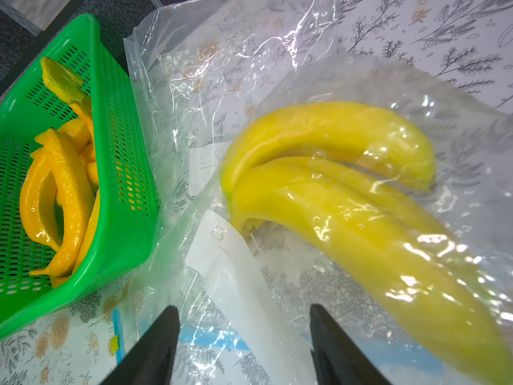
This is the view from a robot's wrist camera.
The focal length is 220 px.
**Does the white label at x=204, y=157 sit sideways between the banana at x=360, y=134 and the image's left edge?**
yes

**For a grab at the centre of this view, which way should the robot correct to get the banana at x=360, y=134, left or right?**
right

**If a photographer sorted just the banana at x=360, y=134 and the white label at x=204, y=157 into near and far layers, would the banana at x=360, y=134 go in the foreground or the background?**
the foreground

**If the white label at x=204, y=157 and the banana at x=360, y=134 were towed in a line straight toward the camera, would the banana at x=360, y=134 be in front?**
yes

